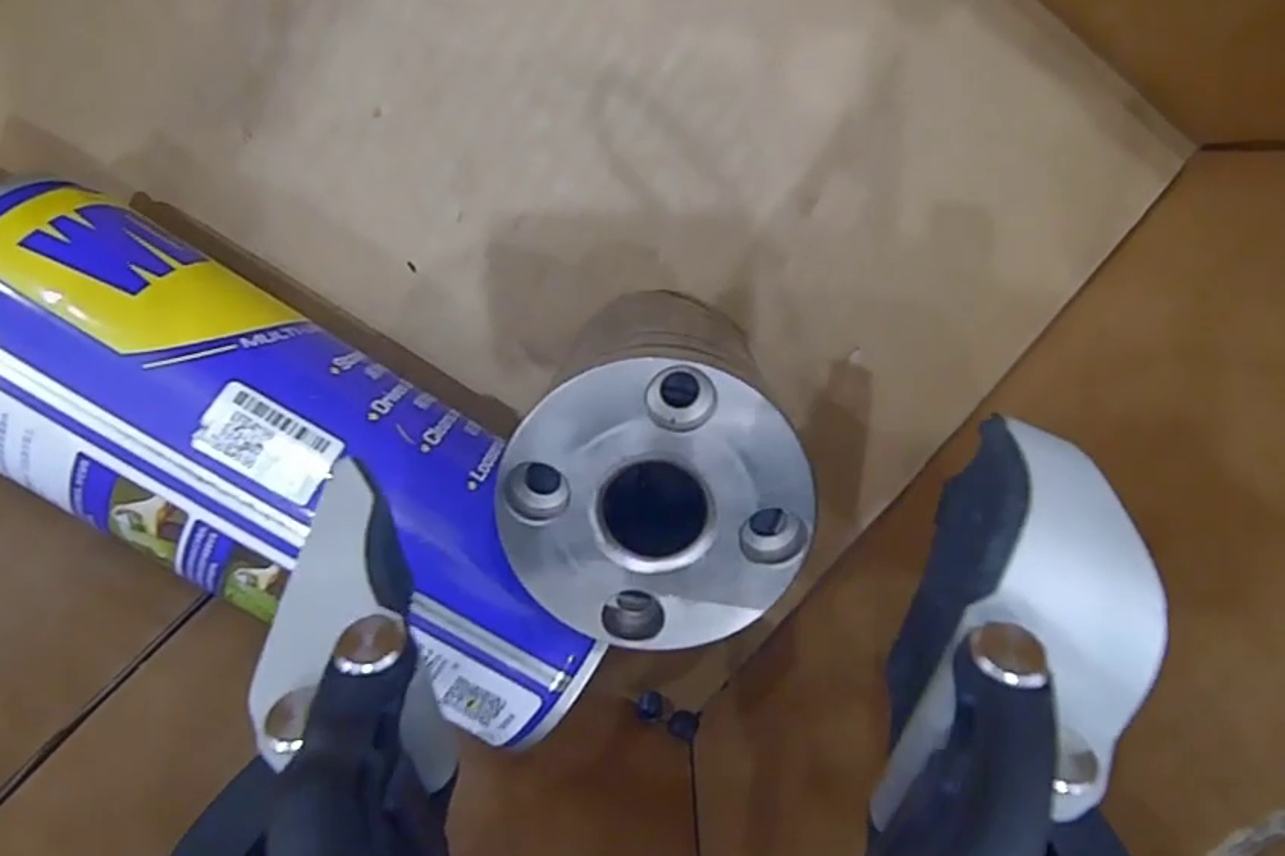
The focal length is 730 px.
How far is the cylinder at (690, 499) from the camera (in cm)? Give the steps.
Physical size ≈ 5.3 cm
Edge pixels: (540, 400), (797, 570)
Apparent size = √((797 − 540)² + (570 − 400)²) = 308 px
Distance = focal length × physical size ÷ apparent size = 730 × 5.3 ÷ 308 = 12.6 cm
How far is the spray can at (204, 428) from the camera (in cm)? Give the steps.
Physical size ≈ 5.9 cm
Edge pixels: (136, 545), (279, 300)
Apparent size = √((279 − 136)² + (545 − 300)²) = 284 px
Distance = focal length × physical size ÷ apparent size = 730 × 5.9 ÷ 284 = 15.2 cm
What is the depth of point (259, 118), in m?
0.178
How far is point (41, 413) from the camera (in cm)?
13.8
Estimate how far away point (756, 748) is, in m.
0.200
